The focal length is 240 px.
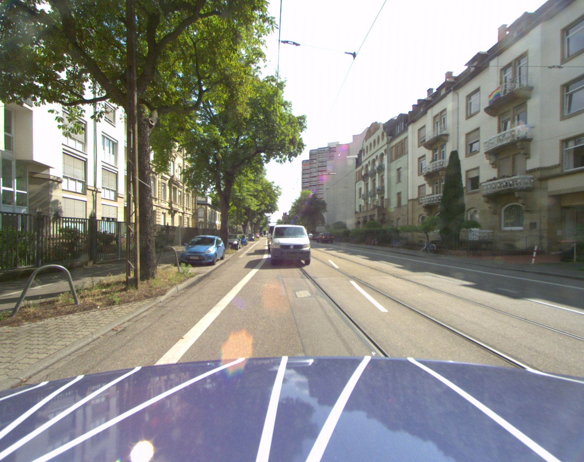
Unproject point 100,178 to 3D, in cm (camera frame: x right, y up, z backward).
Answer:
(-1533, 417, -1911)

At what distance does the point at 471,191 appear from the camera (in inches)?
975

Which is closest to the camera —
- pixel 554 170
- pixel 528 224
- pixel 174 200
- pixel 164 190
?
pixel 554 170

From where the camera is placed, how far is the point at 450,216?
1780cm

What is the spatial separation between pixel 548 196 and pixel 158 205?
34.9 meters

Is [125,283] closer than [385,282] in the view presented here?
Yes

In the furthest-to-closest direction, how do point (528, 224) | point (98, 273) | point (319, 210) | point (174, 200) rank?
point (319, 210) > point (174, 200) > point (528, 224) > point (98, 273)

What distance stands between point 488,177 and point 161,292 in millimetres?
25719

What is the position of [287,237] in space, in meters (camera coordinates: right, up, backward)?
(-0.29, -0.36, -13.07)

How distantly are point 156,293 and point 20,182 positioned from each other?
1606 cm

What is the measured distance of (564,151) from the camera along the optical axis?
635 inches

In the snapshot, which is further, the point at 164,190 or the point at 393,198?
the point at 393,198

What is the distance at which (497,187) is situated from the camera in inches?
736

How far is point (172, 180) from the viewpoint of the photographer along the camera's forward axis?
108ft

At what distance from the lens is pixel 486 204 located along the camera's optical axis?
2143 centimetres

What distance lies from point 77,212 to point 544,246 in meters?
31.9

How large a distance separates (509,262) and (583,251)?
275 cm

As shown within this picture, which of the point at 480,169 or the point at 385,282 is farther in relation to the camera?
the point at 480,169

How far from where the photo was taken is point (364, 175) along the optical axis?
45497 millimetres

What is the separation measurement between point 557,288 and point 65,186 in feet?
83.8

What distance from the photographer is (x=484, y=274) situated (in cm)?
1055

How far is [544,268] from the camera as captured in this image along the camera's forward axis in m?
11.9

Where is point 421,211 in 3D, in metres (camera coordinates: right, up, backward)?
(15.68, 2.34, -30.33)
